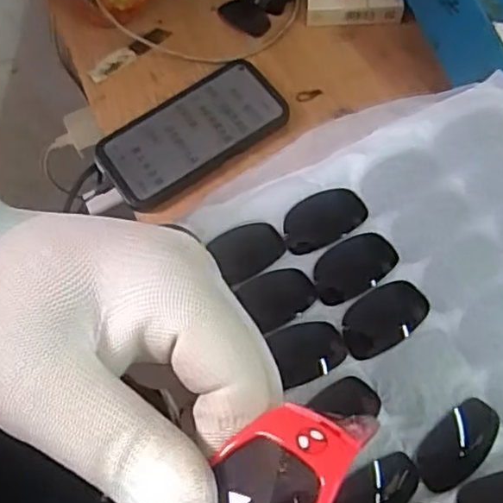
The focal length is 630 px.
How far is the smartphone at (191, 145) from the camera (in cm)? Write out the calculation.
Edge pixels: (115, 187), (271, 84)
Physical span parallel to the image plane ≈ 16.5 cm
Span in the image = √((271 - 115)² + (187 - 84)²) = 187 px
Distance = focal length · physical span / span in the image = 630 · 16.5 / 187 = 55.6 cm
